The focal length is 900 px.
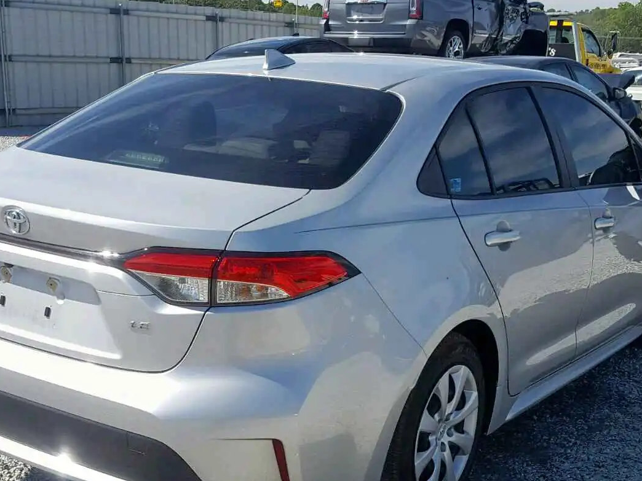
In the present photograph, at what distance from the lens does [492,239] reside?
332cm

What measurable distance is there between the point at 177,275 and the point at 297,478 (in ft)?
2.29

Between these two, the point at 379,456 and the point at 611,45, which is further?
the point at 611,45

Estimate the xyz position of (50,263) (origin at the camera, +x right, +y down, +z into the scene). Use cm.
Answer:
(-79, 7, 262)

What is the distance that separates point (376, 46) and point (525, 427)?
1129 cm

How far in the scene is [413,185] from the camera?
10.0 feet

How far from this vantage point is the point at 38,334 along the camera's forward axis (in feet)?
8.76

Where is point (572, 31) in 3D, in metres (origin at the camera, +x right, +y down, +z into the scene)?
(5.40, -4.49, 19.96)

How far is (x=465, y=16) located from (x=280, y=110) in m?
12.7

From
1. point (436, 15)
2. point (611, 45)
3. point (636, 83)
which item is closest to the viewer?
point (436, 15)

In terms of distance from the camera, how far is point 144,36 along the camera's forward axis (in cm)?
2075

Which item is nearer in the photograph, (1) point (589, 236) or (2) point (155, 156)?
(2) point (155, 156)

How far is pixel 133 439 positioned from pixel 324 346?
598mm

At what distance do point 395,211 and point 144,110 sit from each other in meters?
1.15

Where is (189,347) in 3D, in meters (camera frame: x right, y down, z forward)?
(-0.37, 0.30, 2.48)

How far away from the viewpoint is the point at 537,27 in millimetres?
18820

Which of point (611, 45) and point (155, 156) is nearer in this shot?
point (155, 156)

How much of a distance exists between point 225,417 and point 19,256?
809 millimetres

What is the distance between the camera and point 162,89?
368cm

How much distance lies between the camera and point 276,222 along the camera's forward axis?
2564mm

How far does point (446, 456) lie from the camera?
10.6 feet

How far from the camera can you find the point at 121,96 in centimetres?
375

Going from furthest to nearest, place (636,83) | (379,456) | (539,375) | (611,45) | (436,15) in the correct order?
(611,45) > (636,83) > (436,15) > (539,375) > (379,456)
